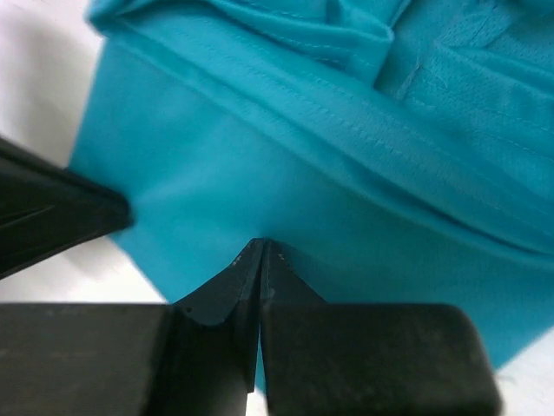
At what distance from the camera does pixel [92, 52] appear? A rough figure will do. Tell me briefly. Estimated at 19 centimeters.
At what distance from the camera does pixel [294, 206] appear? A rough figure will do. Tell me briefly. Estimated at 15 centimeters.
At what distance from the camera does pixel [445, 26] appear? A rough figure will do. Tell me briefly. Estimated at 11 centimeters.
At what distance from the camera does pixel [260, 48] appear? A rough figure will do. Tell me briefly. Estimated at 14 centimeters.
At what distance from the camera does pixel [322, 168] appear? A rough figure will do. Tell me briefly. Estimated at 13 centimeters.
At what distance from the camera does pixel [531, 266] appear? A rough figure will do. Tell me briefly. Estimated at 11 centimeters.
Estimate depth: pixel [427, 189]. A rough figure will do. Tell me briefly. I'd estimate 12 centimeters.
